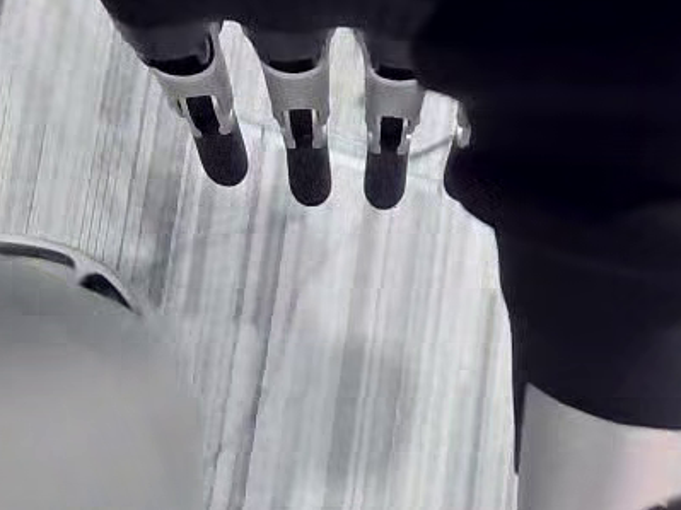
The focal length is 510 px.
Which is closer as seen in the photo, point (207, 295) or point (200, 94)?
point (200, 94)

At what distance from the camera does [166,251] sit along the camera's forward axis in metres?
0.588

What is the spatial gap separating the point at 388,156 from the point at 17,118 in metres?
0.526

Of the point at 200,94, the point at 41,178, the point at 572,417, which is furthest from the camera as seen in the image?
the point at 41,178

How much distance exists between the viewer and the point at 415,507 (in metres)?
0.667

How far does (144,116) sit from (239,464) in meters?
0.402

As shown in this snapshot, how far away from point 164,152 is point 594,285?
58.7 cm

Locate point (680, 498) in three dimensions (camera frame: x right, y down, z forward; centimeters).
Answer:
(5.0, 3.6, 6.9)

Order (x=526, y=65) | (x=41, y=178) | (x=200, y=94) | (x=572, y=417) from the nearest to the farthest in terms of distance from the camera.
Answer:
(x=526, y=65)
(x=572, y=417)
(x=200, y=94)
(x=41, y=178)

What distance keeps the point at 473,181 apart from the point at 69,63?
61.5 centimetres

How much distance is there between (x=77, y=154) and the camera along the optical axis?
56.9 centimetres

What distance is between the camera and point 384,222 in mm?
661

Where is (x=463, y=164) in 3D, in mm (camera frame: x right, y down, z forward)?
(15, -11, 63)

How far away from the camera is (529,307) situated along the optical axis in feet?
0.218

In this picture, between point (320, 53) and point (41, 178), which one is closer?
point (320, 53)

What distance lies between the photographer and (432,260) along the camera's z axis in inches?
26.74

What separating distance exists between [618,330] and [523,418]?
0.094ft

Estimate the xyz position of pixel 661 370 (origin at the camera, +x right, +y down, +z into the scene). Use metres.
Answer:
(0.039, 0.014, 0.058)

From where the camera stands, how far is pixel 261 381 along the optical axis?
617 mm

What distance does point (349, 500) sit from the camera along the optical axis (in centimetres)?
64.4

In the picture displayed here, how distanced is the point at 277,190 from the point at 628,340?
1.907 ft

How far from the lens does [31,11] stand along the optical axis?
566 mm
